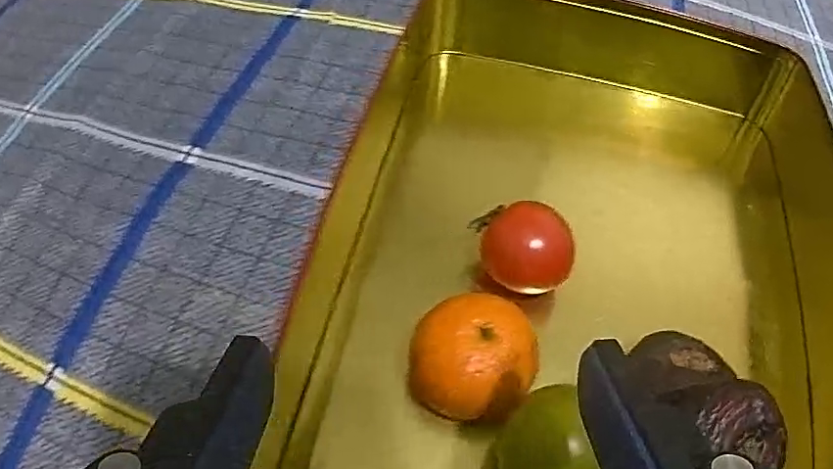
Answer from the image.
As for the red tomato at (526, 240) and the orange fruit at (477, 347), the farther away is the red tomato.
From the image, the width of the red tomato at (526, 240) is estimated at 3 cm.
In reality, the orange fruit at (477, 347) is 4 cm wide.
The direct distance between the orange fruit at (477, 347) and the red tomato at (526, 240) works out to 4 cm.
